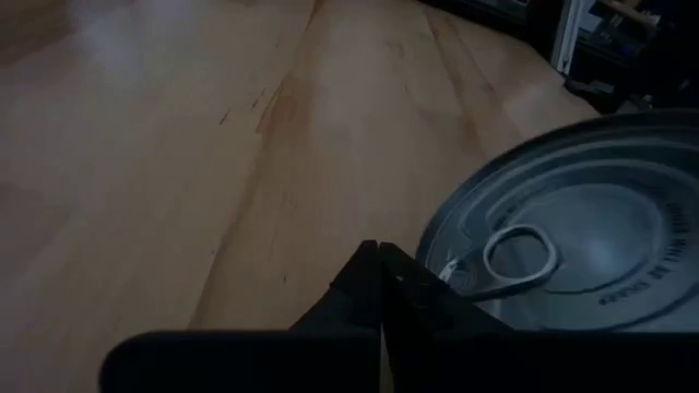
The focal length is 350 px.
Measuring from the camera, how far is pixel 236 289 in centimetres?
11.1

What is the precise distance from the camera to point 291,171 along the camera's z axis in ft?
0.52

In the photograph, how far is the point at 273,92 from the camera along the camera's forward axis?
0.660ft

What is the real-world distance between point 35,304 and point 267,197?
76 mm

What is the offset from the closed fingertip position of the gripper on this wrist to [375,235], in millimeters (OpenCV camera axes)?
(-1, -4, 38)

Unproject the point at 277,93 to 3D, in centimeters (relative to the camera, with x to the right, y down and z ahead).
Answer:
(-4.3, -6.1, 20.2)

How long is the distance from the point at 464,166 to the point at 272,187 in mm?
120

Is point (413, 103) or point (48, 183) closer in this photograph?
point (48, 183)

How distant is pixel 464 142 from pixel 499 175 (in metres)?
0.12

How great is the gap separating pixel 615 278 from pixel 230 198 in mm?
124

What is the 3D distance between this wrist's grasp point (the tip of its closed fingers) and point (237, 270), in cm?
4.9

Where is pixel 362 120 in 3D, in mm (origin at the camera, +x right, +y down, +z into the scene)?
(6, -47, 211)

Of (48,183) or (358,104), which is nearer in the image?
(48,183)

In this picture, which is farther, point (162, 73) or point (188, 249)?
point (162, 73)

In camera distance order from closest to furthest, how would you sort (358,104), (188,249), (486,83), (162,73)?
(188,249) → (162,73) → (358,104) → (486,83)

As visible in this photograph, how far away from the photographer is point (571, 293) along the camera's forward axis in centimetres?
8.9

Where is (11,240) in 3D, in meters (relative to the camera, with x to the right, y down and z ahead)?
(-0.097, 0.012, 0.100)

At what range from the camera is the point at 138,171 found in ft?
0.43

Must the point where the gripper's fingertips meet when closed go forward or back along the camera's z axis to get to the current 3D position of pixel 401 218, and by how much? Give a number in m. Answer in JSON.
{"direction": "forward", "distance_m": 0.050}

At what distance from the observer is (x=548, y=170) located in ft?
0.36

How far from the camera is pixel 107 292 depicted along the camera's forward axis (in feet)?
0.32

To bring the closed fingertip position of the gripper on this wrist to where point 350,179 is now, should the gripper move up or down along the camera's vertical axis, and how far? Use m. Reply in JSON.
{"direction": "up", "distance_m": 0.029}

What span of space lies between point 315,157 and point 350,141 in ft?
0.09

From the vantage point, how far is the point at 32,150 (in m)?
0.12

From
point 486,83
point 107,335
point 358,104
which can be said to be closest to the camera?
point 107,335

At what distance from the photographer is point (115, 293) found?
9.9cm

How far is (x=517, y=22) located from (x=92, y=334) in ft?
2.13
